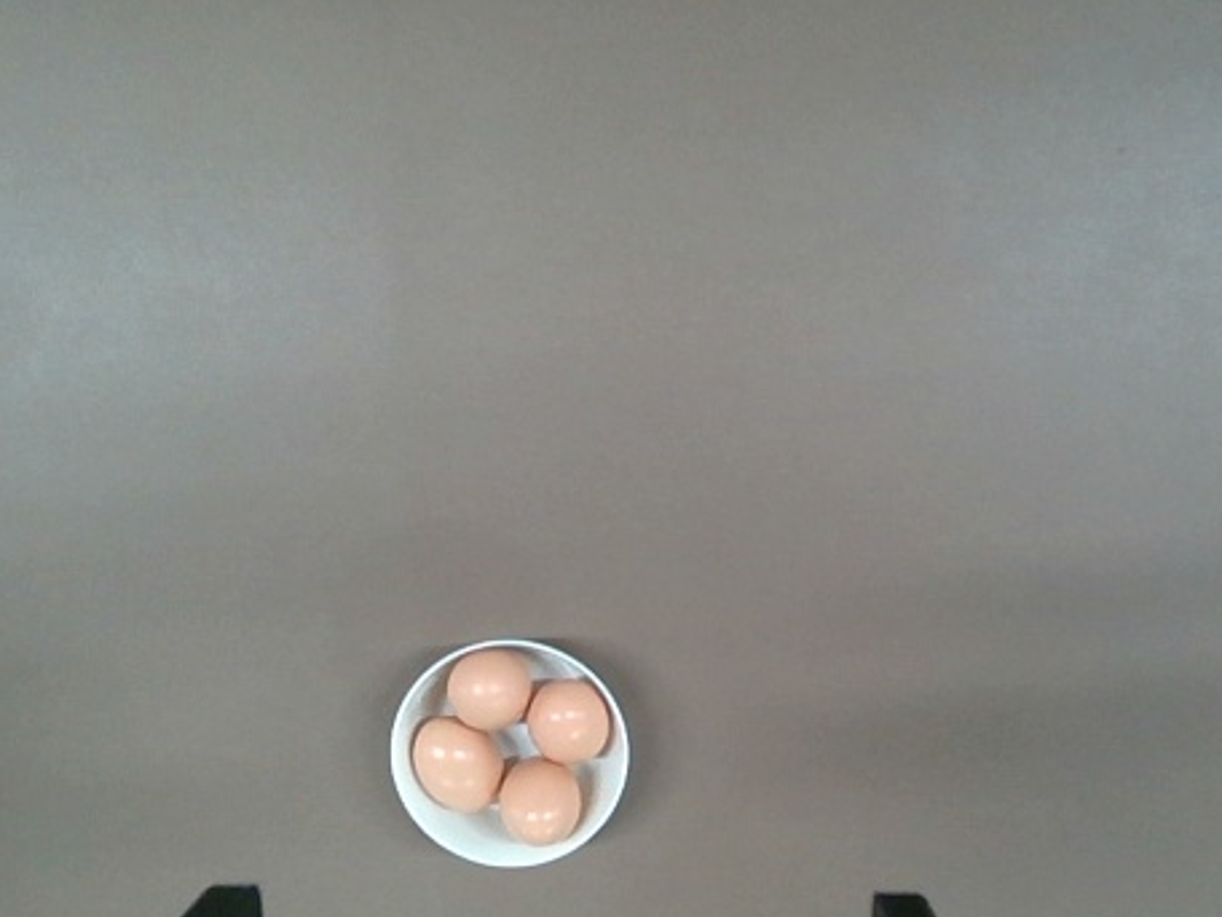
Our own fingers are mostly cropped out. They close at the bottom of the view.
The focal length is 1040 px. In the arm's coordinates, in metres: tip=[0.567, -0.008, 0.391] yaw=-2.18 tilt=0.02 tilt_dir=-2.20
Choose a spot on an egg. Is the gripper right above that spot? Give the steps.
Egg: at (539, 795)
Spot straight below the gripper: (600, 565)
Offset right in the image: about -0.031 m
Offset up in the image: about -0.108 m
Image right, in the arm's axes = (cos(yaw), sin(yaw)) = (cos(-2.18), sin(-2.18)) = (-0.572, -0.820)
Image up, in the arm's axes = (-sin(yaw), cos(yaw)) = (0.820, -0.572)
Move = offset right * image right + offset up * image up = -0.031 * (-0.572, -0.820) + (-0.108) * (0.820, -0.572) = (-0.071, 0.087) m
New position = tip + move = (0.567, -0.008) + (-0.071, 0.087) = (0.496, 0.079) m
Length of the move = sqrt((-0.071)^2 + 0.087^2) = 0.112 m
Lined up (within 0.02 m)? 0.112 >= 0.02, so no
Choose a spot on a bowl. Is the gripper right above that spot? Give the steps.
Bowl: at (481, 840)
Spot straight below the gripper: (600, 565)
Offset right in the image: about -0.063 m
Offset up in the image: about -0.138 m
Image right, in the arm's axes = (cos(yaw), sin(yaw)) = (cos(-2.18), sin(-2.18)) = (-0.572, -0.820)
Image up, in the arm's axes = (-sin(yaw), cos(yaw)) = (0.820, -0.572)
Move = offset right * image right + offset up * image up = -0.063 * (-0.572, -0.820) + (-0.138) * (0.820, -0.572) = (-0.077, 0.131) m
New position = tip + move = (0.567, -0.008) + (-0.077, 0.131) = (0.490, 0.123) m
Length of the move = sqrt((-0.077)^2 + 0.131^2) = 0.152 m
Lined up (within 0.02 m)? 0.152 >= 0.02, so no
